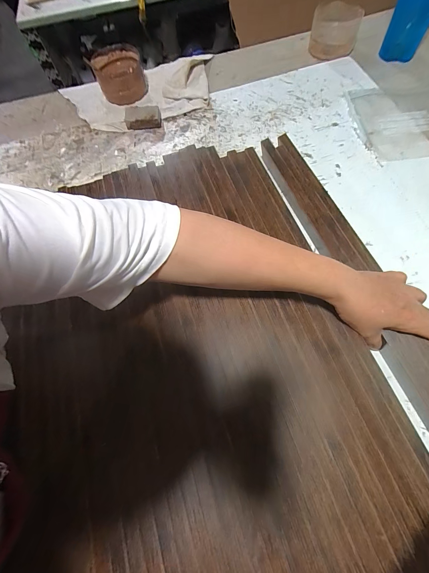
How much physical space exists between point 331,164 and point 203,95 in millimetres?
326

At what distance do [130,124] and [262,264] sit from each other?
499 millimetres

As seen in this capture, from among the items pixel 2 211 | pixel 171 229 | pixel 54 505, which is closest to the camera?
pixel 2 211

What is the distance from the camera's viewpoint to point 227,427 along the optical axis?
28.1cm

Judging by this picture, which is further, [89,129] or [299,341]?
[89,129]

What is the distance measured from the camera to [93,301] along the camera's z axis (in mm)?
275

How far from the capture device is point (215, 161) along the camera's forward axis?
0.44 m

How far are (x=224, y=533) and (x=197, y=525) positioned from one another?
26mm

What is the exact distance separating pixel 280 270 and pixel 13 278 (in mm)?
221

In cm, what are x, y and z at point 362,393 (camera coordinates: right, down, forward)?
(16.0, 11.5, 28.5)

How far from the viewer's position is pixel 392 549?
0.23m

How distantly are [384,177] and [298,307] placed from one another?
32.0 cm

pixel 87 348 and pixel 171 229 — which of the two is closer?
pixel 171 229

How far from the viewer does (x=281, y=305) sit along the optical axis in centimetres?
33.1

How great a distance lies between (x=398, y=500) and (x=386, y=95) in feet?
2.25

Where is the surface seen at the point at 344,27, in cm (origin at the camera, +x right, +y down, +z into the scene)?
(30.7, -61.2, 62.3)

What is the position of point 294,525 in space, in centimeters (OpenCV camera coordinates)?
(7.4, 22.1, 24.4)

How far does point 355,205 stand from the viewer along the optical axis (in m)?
0.44

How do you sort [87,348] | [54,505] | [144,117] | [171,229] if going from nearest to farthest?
[171,229]
[54,505]
[87,348]
[144,117]

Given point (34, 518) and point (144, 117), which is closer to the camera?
point (34, 518)

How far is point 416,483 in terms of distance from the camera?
0.821ft

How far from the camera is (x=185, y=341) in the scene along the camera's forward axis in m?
0.32

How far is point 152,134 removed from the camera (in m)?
0.56
